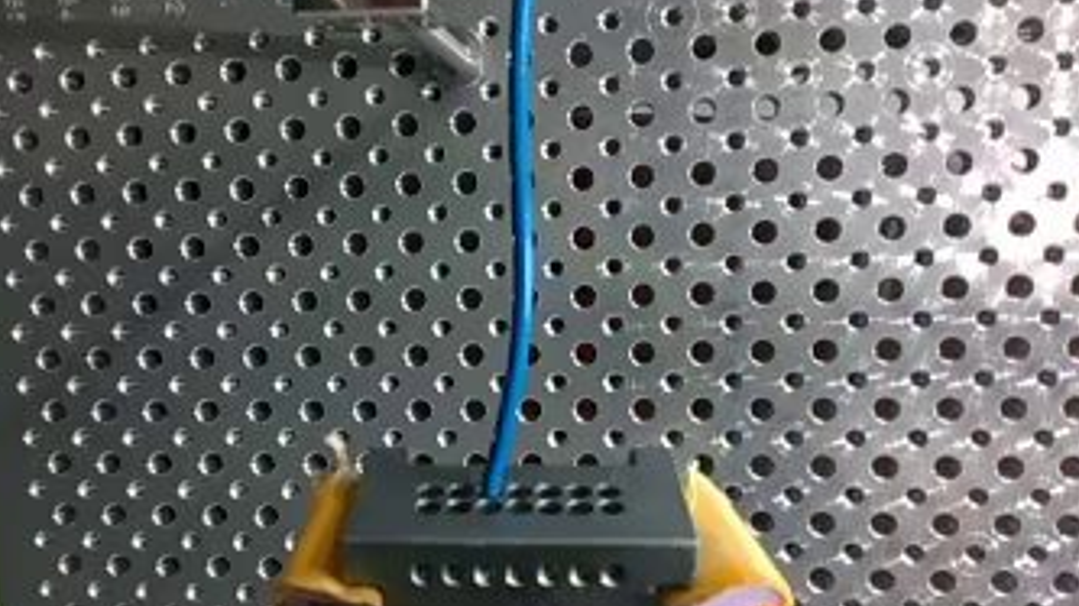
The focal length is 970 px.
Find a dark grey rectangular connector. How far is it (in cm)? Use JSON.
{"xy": [571, 546], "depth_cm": 11.1}
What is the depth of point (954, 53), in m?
0.309
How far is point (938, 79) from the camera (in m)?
0.311
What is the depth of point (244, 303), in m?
0.354
